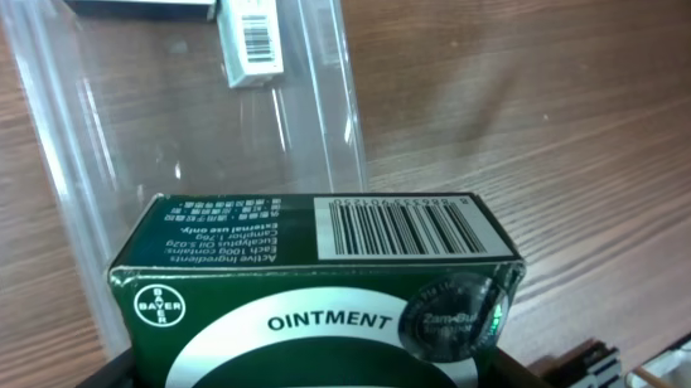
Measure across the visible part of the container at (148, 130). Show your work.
Real size: about 20.6 cm
Edge pixels: (45, 166), (351, 74)
Apparent size = sqrt((351 - 45)^2 + (166 - 74)^2) = 320 px
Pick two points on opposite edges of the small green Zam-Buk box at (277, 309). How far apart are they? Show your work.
Real size: about 6.1 cm
Edge pixels: (121, 309), (507, 309)
Apparent size = 507 - 121 = 386 px
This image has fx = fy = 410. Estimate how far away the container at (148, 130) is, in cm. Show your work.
Depth = focal length * real size / apparent size = 410 * 20.6 / 320 = 26.4 cm
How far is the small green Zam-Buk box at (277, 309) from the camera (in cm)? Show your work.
Depth = focal length * real size / apparent size = 410 * 6.1 / 386 = 6.5 cm
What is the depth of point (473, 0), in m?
0.332
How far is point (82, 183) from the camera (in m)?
0.244
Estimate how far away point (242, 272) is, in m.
0.061
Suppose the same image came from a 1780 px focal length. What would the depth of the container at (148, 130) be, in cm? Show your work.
Depth = focal length * real size / apparent size = 1780 * 20.6 / 320 = 114.6 cm
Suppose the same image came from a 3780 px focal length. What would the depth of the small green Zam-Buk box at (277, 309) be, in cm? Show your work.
Depth = focal length * real size / apparent size = 3780 * 6.1 / 386 = 59.7 cm
